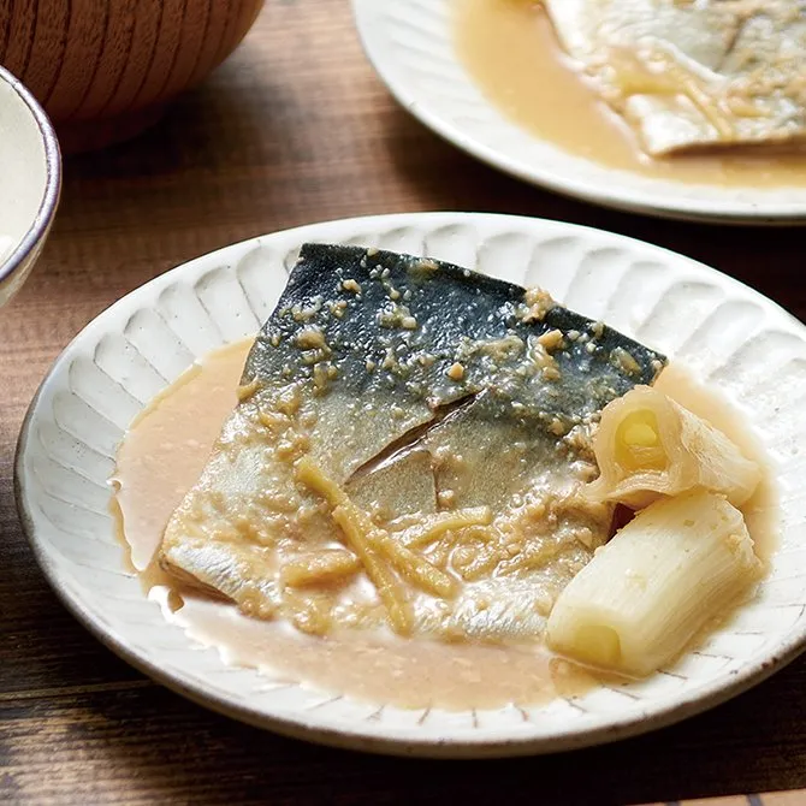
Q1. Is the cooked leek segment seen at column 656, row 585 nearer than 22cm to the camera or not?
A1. no

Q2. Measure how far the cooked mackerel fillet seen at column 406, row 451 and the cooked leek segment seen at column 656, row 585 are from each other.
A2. ~7.5cm

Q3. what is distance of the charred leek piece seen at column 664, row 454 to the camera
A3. ~43.4cm

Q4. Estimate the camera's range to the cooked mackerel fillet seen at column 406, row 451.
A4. ~46.1cm

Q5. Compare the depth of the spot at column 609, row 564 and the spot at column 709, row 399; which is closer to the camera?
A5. the spot at column 609, row 564

